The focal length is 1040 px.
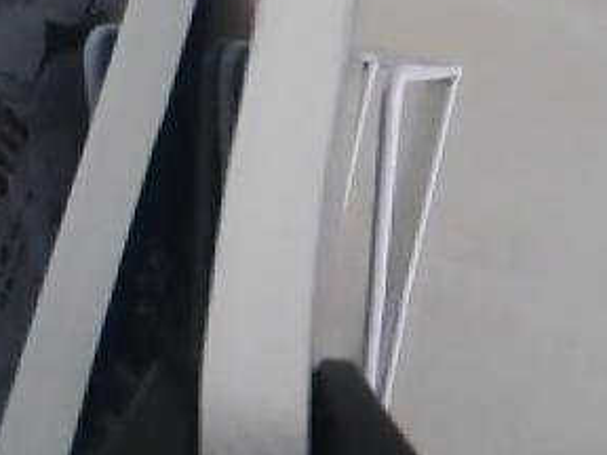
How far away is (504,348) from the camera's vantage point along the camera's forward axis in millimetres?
354

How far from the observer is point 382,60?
1.285ft

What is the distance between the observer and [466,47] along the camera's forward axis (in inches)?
15.33

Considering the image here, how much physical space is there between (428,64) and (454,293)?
8.8 centimetres

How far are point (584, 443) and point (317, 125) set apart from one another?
0.876 feet

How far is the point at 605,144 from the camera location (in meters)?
0.371

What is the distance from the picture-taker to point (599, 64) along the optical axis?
14.95 inches

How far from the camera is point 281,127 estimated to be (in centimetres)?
10.2

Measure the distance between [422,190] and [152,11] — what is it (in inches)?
8.66

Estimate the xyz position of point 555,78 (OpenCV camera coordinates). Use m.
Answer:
(0.092, -0.054, 0.380)

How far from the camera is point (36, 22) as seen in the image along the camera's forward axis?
7.92 inches

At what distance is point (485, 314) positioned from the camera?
359 millimetres

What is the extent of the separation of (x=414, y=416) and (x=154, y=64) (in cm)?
21.7

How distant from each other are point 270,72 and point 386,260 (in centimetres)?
26.6

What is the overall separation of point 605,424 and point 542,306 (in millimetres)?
42

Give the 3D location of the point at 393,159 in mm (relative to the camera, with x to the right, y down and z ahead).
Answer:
(33, -25, 379)

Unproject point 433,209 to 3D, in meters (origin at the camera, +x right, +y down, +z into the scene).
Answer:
(0.046, -0.007, 0.372)

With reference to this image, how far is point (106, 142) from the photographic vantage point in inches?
6.29
